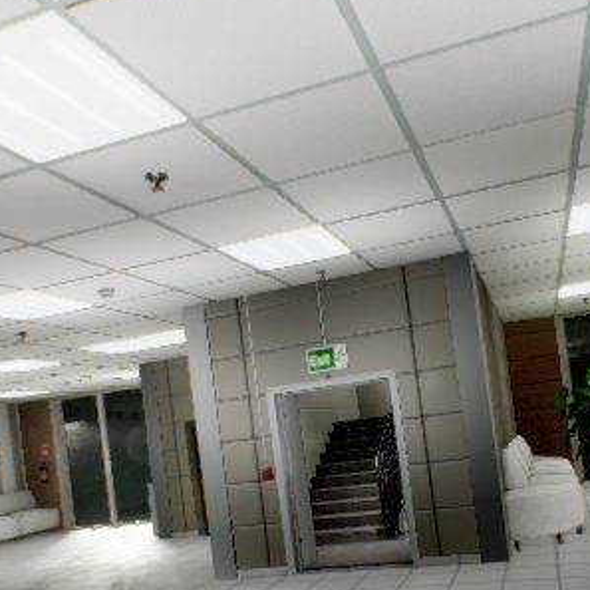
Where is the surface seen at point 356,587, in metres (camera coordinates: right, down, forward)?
(0.61, 2.93, 5.91)

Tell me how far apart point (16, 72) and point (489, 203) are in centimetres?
360

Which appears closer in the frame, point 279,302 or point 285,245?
point 285,245

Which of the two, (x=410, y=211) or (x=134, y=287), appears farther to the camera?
(x=134, y=287)

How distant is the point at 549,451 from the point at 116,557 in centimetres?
813

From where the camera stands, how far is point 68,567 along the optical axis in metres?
9.78

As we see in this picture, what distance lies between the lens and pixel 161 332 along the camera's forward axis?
30.8ft

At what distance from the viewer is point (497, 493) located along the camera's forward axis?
244 inches

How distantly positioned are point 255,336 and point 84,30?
4.90 metres

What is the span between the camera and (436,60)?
10.8 feet

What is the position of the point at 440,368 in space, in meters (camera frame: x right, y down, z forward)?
(1.57, 0.81, 6.67)

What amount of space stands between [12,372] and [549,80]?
10.4 meters

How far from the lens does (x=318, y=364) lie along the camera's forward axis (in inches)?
282

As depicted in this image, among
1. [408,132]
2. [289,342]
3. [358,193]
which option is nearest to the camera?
[408,132]

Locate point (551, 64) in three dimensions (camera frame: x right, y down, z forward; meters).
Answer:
(1.32, -1.14, 3.40)

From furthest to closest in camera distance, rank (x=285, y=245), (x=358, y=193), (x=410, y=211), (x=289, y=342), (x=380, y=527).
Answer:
(x=380, y=527), (x=289, y=342), (x=285, y=245), (x=410, y=211), (x=358, y=193)

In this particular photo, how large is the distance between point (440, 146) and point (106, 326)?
570 centimetres

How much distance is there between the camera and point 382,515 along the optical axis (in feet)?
27.4

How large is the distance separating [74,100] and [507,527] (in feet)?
18.1

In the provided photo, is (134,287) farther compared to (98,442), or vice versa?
(98,442)

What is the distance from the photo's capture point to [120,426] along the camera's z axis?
15.6m

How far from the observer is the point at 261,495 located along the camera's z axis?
23.6 ft

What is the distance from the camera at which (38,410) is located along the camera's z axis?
16.3 m
